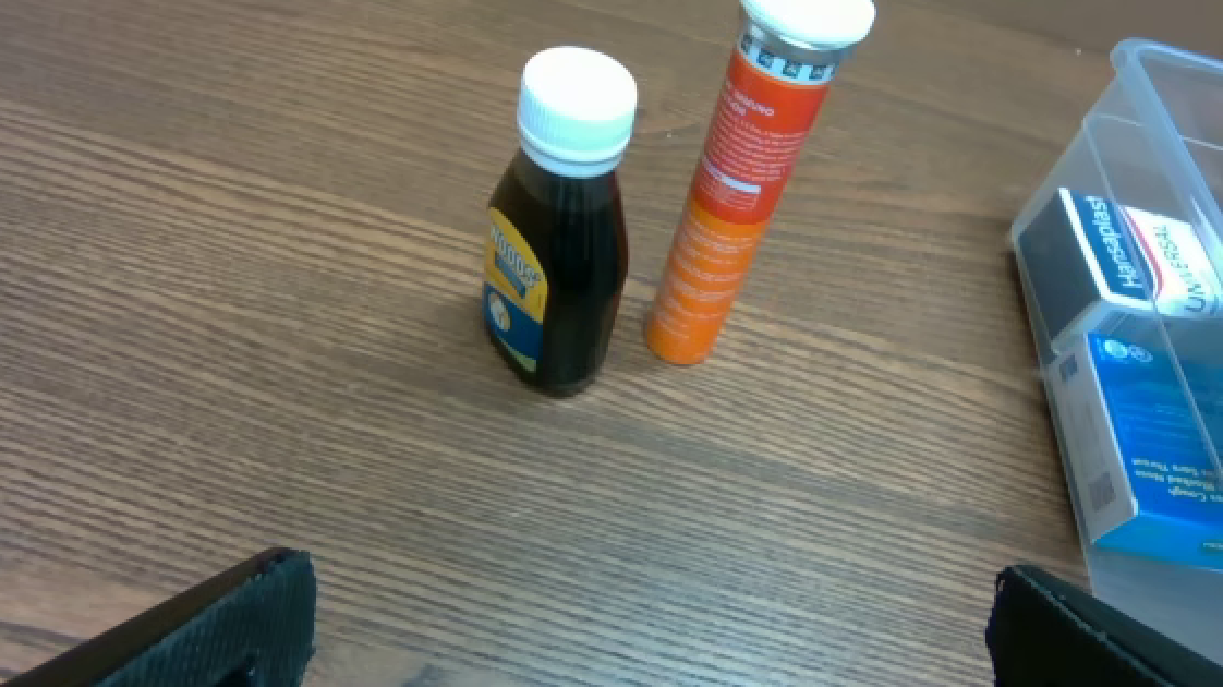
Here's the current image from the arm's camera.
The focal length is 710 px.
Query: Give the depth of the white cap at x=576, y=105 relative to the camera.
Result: About 17.2cm.
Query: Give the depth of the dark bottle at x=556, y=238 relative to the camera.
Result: About 19.9cm.
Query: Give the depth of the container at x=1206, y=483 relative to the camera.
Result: About 23.3cm.
